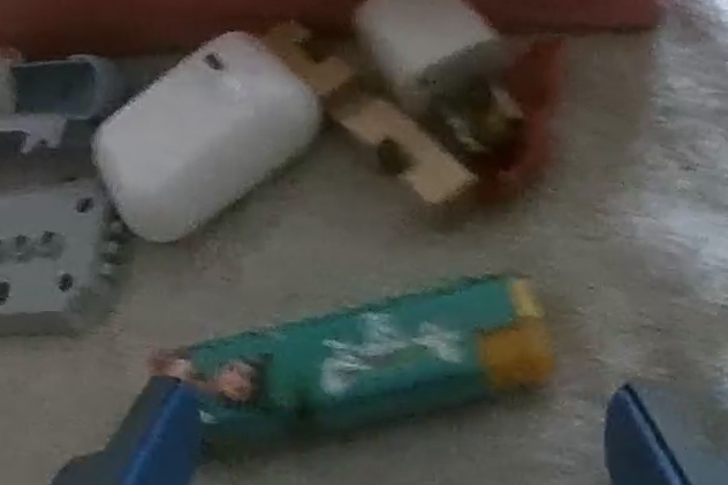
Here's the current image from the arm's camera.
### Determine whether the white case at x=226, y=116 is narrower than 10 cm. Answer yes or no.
Yes.

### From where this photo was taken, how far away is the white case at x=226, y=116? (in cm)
16.0

